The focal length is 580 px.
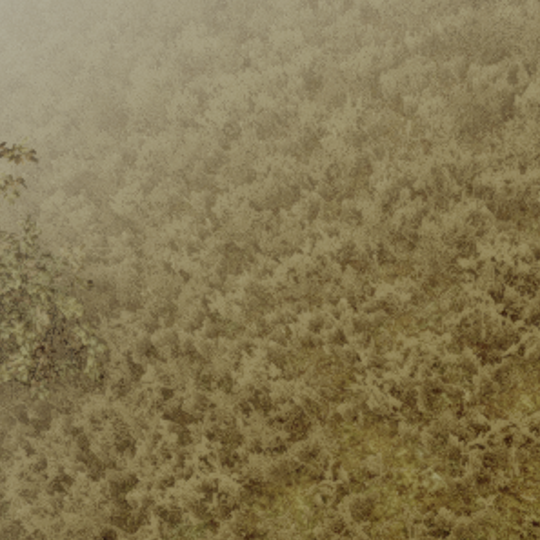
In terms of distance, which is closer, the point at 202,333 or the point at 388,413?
the point at 388,413

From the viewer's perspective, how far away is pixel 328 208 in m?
7.72

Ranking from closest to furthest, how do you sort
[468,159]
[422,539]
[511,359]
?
[422,539]
[511,359]
[468,159]

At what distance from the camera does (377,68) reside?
28.8 ft

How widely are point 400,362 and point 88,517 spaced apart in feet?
11.4

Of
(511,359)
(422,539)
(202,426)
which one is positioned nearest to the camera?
(422,539)

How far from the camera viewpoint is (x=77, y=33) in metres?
13.2

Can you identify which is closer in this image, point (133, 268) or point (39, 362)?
point (39, 362)

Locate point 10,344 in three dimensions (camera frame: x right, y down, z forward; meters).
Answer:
(-3.06, 0.87, 6.47)

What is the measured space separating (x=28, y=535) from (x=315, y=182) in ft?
18.1

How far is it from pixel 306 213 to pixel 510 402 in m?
3.19

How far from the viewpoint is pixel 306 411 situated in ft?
18.2

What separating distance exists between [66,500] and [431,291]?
454cm

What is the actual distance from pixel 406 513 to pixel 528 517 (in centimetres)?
92

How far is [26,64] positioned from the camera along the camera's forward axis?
13.1 m

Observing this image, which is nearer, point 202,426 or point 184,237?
point 202,426

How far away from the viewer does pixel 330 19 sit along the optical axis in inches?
396

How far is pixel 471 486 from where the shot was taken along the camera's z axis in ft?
16.2

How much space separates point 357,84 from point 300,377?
4.34 metres

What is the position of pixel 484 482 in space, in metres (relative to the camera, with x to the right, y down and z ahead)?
(1.82, 1.85, 5.02)

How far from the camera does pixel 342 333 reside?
20.9 feet

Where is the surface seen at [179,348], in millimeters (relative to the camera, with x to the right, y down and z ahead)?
(-1040, 906, 6470)

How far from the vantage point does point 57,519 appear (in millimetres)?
5575
